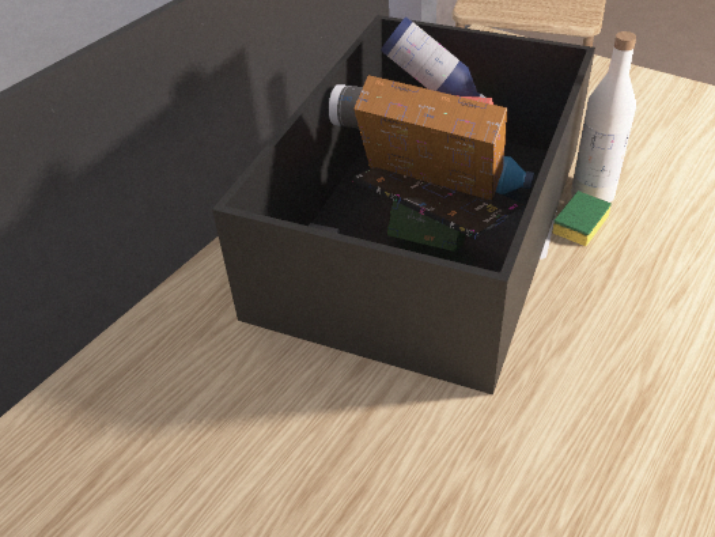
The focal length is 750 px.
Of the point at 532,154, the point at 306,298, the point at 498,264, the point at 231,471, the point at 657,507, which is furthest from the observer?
the point at 532,154

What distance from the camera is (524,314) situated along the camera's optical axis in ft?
3.721

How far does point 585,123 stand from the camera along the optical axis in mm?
1232

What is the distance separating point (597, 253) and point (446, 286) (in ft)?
1.360

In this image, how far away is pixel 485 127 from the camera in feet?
3.327

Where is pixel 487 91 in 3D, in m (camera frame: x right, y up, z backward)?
(0.243, 0.330, -1.395)

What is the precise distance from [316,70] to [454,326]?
1.015 meters

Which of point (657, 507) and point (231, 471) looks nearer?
point (657, 507)

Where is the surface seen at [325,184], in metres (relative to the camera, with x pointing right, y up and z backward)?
(-0.056, 0.148, -1.321)

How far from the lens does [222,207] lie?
1.003 meters

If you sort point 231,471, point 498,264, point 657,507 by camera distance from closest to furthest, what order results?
1. point 657,507
2. point 231,471
3. point 498,264

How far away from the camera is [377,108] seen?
1051mm

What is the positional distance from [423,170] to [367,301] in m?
0.262

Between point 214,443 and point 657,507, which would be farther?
point 214,443

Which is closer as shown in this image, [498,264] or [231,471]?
[231,471]

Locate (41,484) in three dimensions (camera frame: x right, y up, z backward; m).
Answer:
(-0.401, -0.274, -0.966)

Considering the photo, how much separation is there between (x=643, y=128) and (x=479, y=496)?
0.886m

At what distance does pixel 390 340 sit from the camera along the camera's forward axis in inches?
40.90

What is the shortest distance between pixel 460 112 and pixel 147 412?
0.595 meters

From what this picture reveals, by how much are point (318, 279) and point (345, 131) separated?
16.95 inches

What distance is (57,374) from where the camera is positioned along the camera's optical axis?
1.094 m

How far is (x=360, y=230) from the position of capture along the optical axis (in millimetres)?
1286

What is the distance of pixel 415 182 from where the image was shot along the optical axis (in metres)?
1.174
